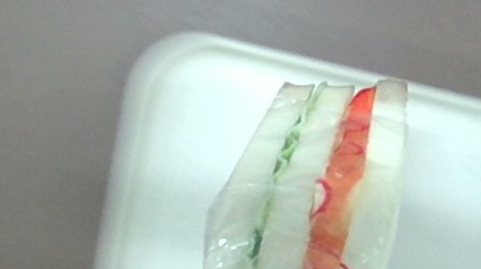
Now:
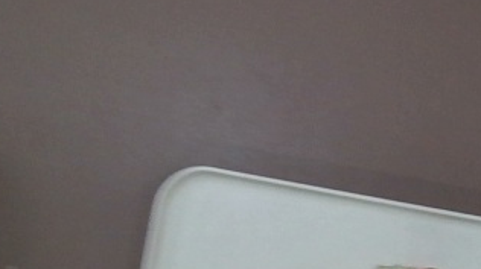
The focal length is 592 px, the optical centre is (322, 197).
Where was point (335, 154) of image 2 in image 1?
[408, 31]
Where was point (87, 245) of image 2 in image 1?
[34, 150]
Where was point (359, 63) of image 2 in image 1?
out of view
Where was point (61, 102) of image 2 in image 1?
out of view
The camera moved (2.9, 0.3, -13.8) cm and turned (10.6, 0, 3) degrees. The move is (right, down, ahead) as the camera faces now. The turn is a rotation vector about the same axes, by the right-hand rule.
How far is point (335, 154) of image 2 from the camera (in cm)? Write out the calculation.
Same point in image 1: (408, 31)
Lens distortion: small
Corrected for the turn = (408, 31) rotated by (-10.6, 0, -3) degrees = (399, 140)
Parallax in x = 399 − 335 = 64 px
Pixels from centre = 399 − 322 = 77 px
Depth = (focal length × move right − pixels from centre × move ahead) / parallax = (592 × 2.9 − 77 × (-13.8)) / 64 = (1716.8 − (-1062.6)) / 64 = 2779.4 / 64 = 43.4 cm
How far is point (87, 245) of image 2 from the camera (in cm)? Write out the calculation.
Same point in image 1: (34, 150)
Lens distortion: small
Corrected for the turn = (34, 150) rotated by (-10.6, 0, -3) degrees = (33, 275)
Parallax in x = 33 − 87 = -54 px
Pixels from centre = 33 − 322 = -289 px
Depth = (focal length × move right − pixels from centre × move ahead) / parallax = (592 × 2.9 − (-289) × (-13.8)) / (-54) = (1716.8 − 3988.2) / (-54) = -2271.4 / (-54) = 42.1 cm
